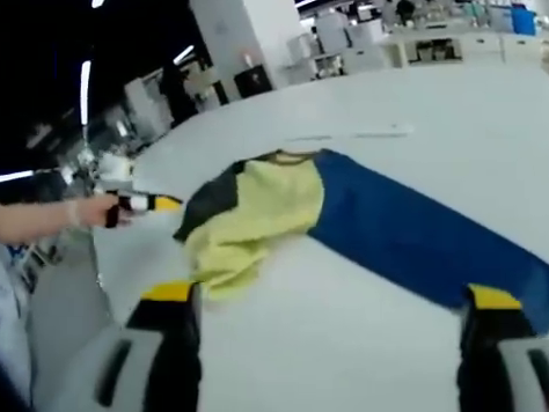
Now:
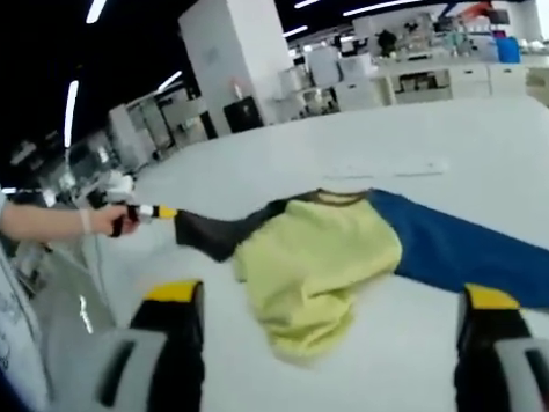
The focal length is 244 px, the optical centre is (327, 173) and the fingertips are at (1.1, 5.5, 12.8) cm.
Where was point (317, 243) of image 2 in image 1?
[255, 200]
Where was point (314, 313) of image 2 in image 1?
[219, 260]
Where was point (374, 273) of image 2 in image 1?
[288, 230]
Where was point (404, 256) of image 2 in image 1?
[323, 217]
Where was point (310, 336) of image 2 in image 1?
[213, 281]
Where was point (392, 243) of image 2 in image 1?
[315, 203]
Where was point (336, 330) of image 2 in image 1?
[236, 280]
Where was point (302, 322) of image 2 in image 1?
[208, 267]
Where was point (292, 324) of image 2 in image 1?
[200, 268]
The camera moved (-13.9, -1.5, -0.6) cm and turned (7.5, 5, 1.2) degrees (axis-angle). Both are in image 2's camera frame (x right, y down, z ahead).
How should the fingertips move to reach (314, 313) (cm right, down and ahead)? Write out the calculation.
In image 1: (219, 260)
Lens distortion: too large to triangulate
Depth by eye ≈ 24.6 cm
Right of the camera ≈ -1.5 cm
Down from the camera ≈ 15.9 cm
Offset = (right, down, depth) - fingertips = (-1.5, 15.9, 24.6) - (1.1, 5.5, 12.8) = (-2.6, 10.4, 11.8) cm
Between the fingers? no
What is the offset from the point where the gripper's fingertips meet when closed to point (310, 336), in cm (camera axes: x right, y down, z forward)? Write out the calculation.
In image 1: (213, 281)
Lens distortion: too large to triangulate
Depth by eye ≈ 23.0 cm
Right of the camera ≈ -1.9 cm
Down from the camera ≈ 18.4 cm
Offset = (right, down, depth) - fingertips = (-1.9, 18.4, 23.0) - (1.1, 5.5, 12.8) = (-3.0, 12.9, 10.2) cm
Between the fingers? no
